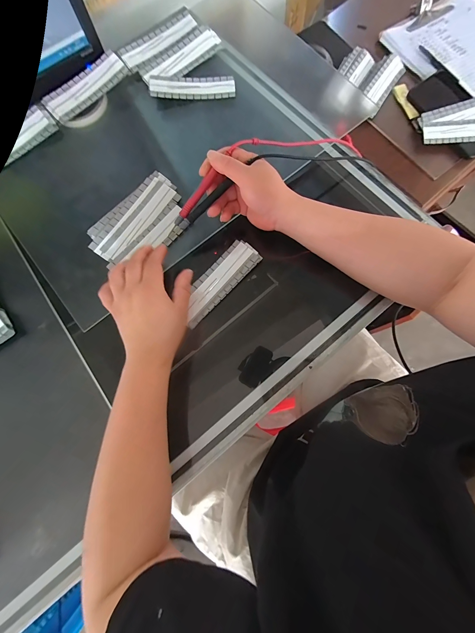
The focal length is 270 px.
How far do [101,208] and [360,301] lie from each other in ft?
1.222

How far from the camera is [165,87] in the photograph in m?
0.404

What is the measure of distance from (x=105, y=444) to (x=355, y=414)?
0.244 m

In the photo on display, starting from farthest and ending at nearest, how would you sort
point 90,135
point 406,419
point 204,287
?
point 90,135 > point 204,287 > point 406,419

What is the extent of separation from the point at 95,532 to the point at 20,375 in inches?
9.35

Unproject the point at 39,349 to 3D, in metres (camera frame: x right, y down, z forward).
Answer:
(-0.255, 0.042, 0.346)

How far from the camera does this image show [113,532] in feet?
0.720

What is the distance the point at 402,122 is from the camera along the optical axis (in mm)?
496

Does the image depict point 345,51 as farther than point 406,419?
Yes

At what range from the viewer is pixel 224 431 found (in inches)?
12.22

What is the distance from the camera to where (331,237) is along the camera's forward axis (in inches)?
11.86

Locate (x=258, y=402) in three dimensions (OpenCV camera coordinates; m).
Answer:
(0.024, 0.101, 0.317)

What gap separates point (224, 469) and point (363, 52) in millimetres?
826

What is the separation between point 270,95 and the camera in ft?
1.375

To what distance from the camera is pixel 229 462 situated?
1.601ft

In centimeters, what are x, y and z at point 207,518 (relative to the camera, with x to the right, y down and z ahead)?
(-4.9, 32.8, 43.7)

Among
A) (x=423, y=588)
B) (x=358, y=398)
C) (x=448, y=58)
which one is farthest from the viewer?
(x=448, y=58)

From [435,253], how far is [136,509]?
1.231ft

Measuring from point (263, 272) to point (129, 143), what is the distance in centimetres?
69.4

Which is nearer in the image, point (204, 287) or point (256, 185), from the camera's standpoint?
point (256, 185)

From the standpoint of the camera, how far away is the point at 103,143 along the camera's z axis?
40.4 centimetres

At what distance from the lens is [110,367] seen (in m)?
0.397

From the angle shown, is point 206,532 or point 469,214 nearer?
point 206,532
